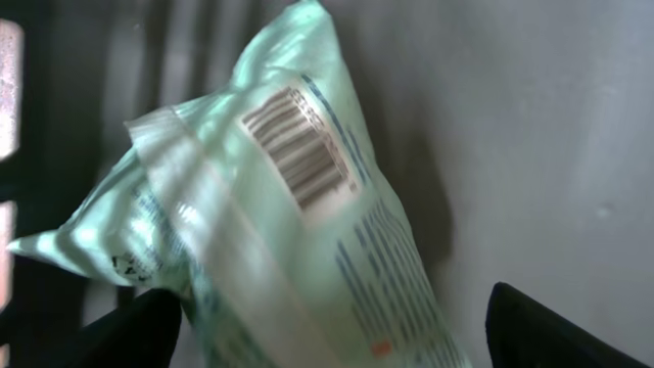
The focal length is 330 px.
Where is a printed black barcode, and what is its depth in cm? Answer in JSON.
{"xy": [282, 124], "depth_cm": 8.2}
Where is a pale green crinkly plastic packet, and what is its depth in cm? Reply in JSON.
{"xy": [241, 215], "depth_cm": 7.8}
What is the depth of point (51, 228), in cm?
11.6
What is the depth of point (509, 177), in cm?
13.7
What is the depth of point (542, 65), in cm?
12.9
